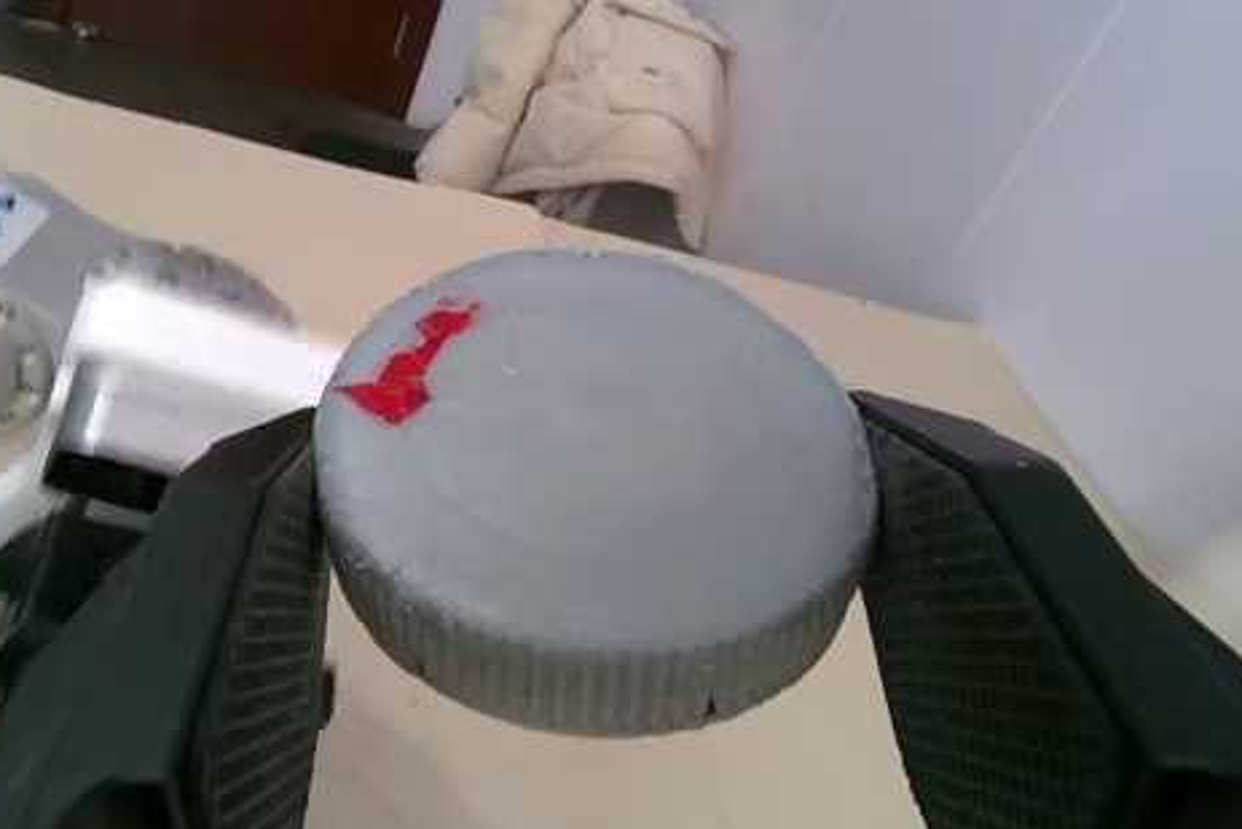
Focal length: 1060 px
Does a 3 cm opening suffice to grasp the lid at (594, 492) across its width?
No
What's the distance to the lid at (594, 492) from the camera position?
9 cm
